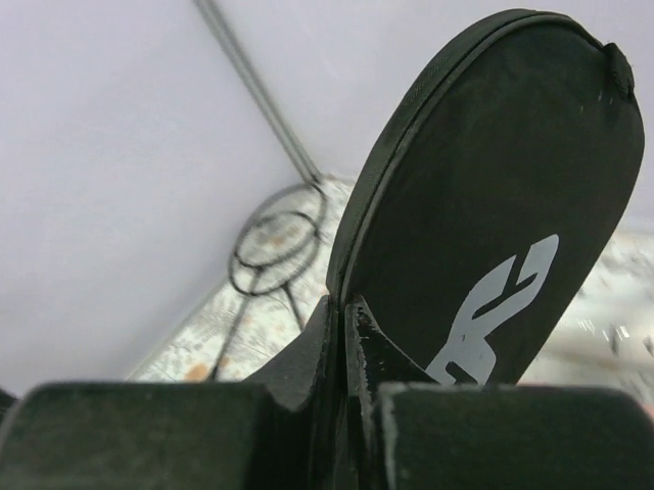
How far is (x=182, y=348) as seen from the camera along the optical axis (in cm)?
80.4

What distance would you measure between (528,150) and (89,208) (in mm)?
786

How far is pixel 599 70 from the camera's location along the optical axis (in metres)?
0.167

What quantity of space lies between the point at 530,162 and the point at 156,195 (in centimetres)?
79.2

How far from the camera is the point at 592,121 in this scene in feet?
0.565

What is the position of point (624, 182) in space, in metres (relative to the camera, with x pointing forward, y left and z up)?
(0.195, -0.136, 0.029)

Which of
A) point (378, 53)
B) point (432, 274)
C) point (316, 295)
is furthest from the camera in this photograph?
point (316, 295)

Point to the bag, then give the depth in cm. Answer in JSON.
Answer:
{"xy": [500, 174], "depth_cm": 15.9}

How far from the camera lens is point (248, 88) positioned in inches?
35.93

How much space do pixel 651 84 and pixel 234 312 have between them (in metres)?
0.686

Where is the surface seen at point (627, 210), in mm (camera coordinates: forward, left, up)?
(557, -393, 45)

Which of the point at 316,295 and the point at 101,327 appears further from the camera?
the point at 101,327

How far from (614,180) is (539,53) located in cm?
7.9

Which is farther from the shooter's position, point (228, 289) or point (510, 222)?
point (228, 289)

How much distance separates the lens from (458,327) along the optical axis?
17.9 cm

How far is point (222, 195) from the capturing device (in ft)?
3.063

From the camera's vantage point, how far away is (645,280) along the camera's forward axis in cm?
49.8

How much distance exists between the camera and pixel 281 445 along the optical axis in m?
0.042
